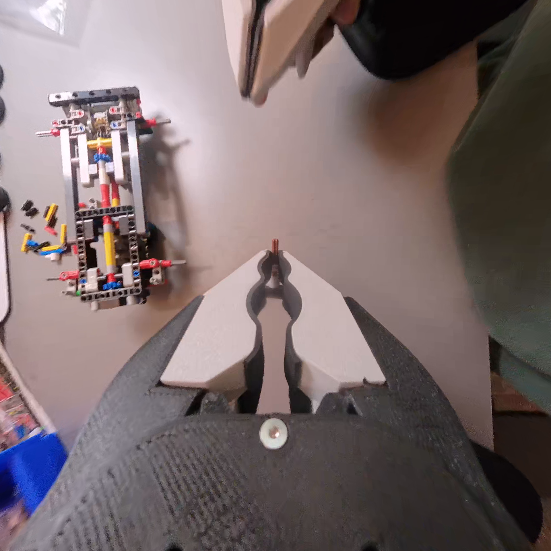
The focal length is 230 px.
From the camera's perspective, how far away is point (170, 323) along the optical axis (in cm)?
8.3

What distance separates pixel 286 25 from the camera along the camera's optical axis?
3.73 inches

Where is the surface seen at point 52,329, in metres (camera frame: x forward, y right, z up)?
(0.289, -0.279, -0.068)

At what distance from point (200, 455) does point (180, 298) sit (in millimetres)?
239

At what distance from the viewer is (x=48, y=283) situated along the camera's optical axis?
0.953 ft

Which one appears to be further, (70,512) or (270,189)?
(270,189)

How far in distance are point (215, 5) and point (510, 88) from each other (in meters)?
0.305

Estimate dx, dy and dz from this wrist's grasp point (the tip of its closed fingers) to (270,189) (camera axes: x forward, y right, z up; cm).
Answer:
(10.0, -0.6, 7.9)

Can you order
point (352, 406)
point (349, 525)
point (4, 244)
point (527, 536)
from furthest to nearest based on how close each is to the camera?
point (4, 244)
point (527, 536)
point (352, 406)
point (349, 525)

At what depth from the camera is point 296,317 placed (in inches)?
3.92

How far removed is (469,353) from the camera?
0.223 metres

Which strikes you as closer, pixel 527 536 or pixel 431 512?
pixel 431 512

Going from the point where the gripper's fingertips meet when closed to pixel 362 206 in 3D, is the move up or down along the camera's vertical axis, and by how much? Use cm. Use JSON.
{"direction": "up", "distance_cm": 5.7}

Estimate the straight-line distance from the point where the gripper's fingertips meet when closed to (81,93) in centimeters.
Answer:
26.6

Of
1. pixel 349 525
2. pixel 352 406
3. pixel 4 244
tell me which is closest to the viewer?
pixel 349 525

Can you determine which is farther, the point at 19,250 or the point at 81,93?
the point at 19,250

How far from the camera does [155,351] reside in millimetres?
72

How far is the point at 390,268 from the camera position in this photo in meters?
0.235

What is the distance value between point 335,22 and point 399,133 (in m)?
0.139

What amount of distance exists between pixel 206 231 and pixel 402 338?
9.33 inches

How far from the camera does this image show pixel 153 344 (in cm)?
7.5

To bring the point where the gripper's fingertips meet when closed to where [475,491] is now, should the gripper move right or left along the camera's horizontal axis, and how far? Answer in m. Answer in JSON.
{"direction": "right", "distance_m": 0.039}

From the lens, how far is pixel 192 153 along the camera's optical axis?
265 mm

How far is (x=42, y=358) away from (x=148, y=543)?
378 mm

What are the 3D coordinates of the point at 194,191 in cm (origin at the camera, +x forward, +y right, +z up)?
(26.5, -9.3, 9.6)

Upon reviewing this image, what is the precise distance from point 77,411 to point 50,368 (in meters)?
0.064

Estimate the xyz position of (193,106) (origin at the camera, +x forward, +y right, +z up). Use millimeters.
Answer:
(264, -94, 194)
